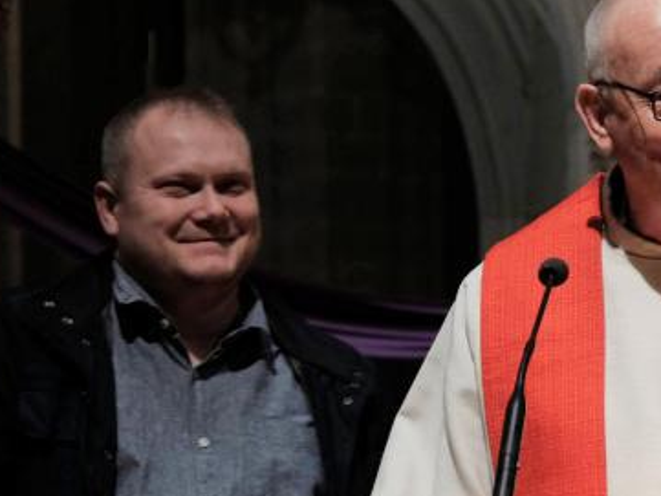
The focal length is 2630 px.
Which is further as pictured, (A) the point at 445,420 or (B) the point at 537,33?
(B) the point at 537,33

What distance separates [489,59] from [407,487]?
999cm

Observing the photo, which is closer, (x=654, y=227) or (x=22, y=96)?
(x=654, y=227)

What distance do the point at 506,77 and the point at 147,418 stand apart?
31.0 feet

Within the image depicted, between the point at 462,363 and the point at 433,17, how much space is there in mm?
10130

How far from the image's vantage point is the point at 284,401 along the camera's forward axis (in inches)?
144

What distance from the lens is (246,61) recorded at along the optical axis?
14.5 m

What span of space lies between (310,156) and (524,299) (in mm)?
11284

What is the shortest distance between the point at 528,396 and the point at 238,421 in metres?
0.54

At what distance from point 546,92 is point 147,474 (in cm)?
914

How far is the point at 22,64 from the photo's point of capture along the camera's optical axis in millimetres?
14089

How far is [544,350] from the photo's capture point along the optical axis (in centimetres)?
323

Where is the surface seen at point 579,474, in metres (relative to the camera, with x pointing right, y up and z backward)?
(0.30, -0.27, -3.15)

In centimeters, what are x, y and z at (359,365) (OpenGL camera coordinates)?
(4, -17, -372)

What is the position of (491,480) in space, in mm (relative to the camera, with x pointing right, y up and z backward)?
(194, -280, -3157)

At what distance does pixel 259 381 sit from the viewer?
367cm

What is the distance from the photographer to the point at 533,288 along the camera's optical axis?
326cm

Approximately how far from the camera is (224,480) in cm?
355

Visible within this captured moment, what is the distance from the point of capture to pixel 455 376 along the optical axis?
10.6ft

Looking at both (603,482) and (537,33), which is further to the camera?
(537,33)

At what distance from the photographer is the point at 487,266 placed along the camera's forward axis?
3.35m
